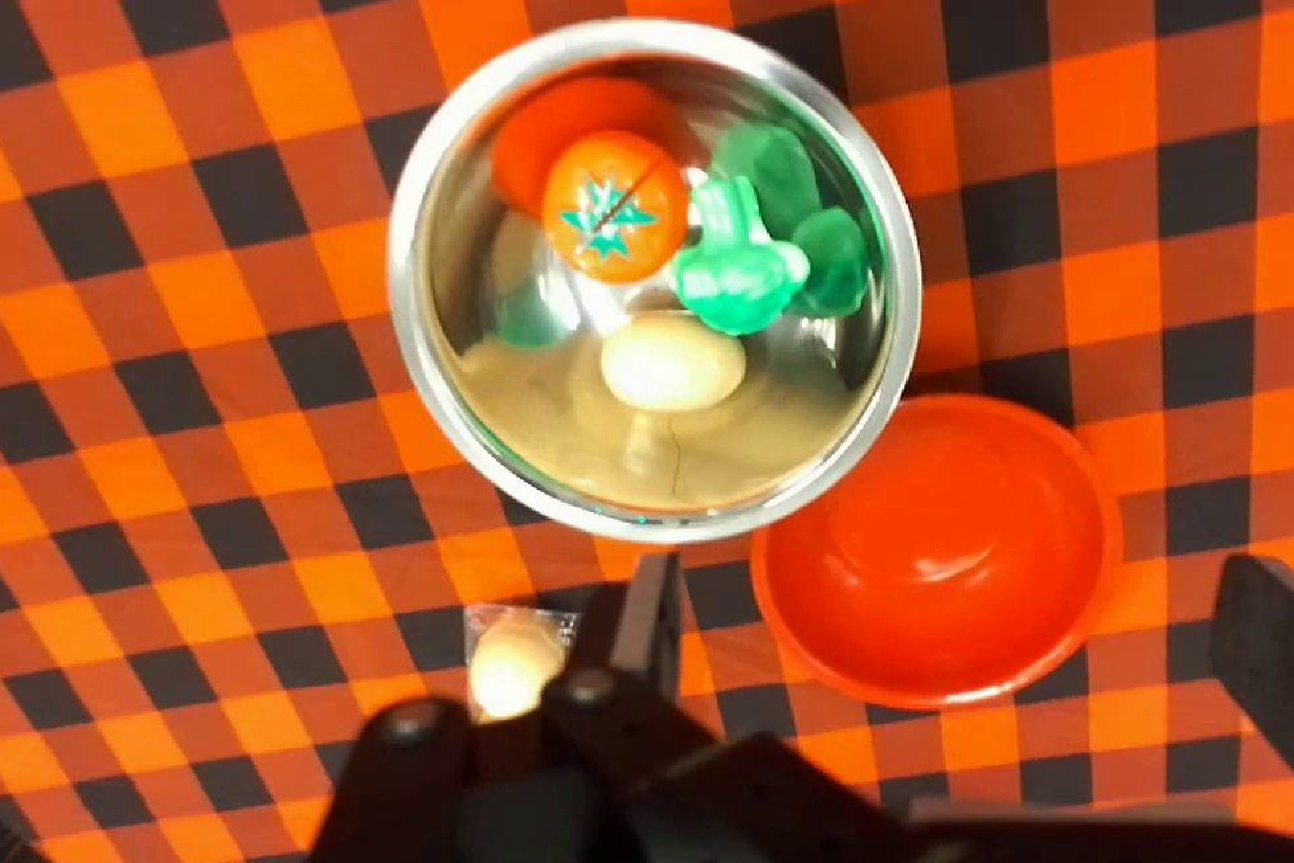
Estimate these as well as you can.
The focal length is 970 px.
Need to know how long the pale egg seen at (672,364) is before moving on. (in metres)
0.064 metres
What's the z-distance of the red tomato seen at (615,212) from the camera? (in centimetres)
37.0 centimetres
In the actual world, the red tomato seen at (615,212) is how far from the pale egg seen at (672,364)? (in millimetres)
72 millimetres
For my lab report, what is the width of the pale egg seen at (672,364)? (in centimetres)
4.5 centimetres
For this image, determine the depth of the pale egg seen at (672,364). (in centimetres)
41.6 centimetres
